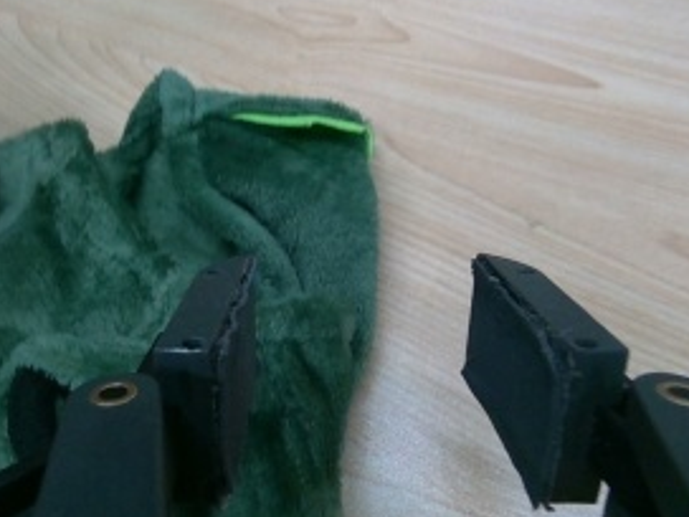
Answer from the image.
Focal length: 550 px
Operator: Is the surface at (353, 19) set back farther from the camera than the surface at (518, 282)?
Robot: yes
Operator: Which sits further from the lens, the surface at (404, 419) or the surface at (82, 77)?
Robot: In terms of distance to the camera, between the surface at (82, 77) and the surface at (404, 419) the larger belongs to the surface at (82, 77).
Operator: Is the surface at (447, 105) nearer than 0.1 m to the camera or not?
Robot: no
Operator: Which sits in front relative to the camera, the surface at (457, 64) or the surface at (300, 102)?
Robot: Comparing how far the surface at (457, 64) and the surface at (300, 102) are from the camera, the nearer is the surface at (300, 102).
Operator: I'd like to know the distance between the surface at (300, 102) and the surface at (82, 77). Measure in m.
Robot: The real-world distance between the surface at (300, 102) and the surface at (82, 77) is approximately 0.119 m.
